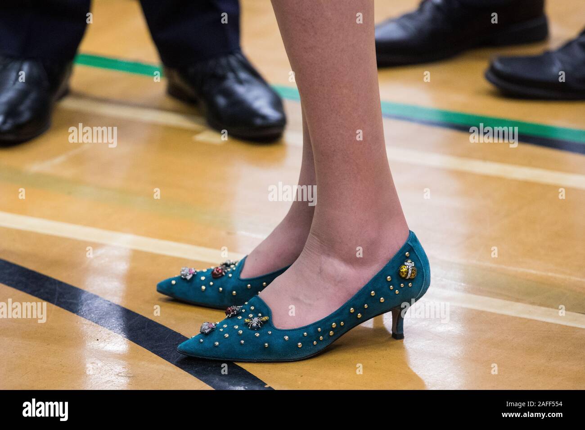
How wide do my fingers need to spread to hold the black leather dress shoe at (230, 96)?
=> roughly 0.3 feet
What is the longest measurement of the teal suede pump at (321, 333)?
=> roughly 0.8 feet
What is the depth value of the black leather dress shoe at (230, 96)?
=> roughly 4.8 feet
